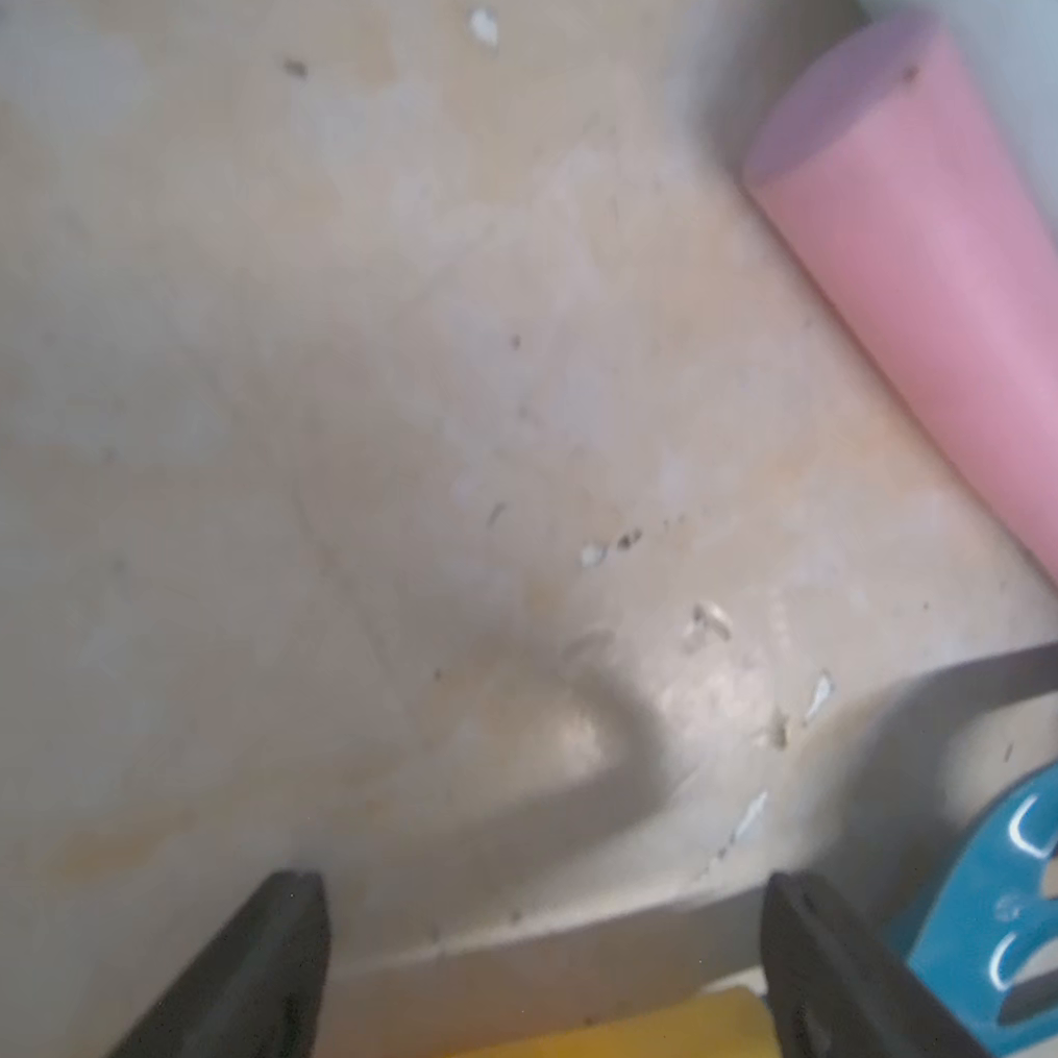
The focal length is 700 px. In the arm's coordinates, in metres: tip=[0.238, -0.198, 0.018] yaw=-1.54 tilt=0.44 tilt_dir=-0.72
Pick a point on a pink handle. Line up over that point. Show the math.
Pink handle: pixel (878, 174)
Spot straight below the gripper: (510, 860)
Error right in the picture ≈ 0.038 m
Error up in the picture ≈ 0.086 m
Picture right, in the arm's axes = (cos(yaw), sin(yaw)) = (cos(-1.54), sin(-1.54)) = (0.031, -1.000)
Picture up, in the arm's axes = (-sin(yaw), cos(yaw)) = (1.000, 0.031)
Move = error right × picture right + error up × picture up = 0.038 × (0.031, -1.000) + 0.086 × (1.000, 0.031) = (0.087, -0.035) m
Goal = tip + move = (0.238, -0.198) + (0.087, -0.035) = (0.325, -0.233) m
Distance to move = √(0.087² + (-0.035)²) = 0.094 m
Lined up before moving (within 0.02 m)? 0.094 ≥ 0.02, so no
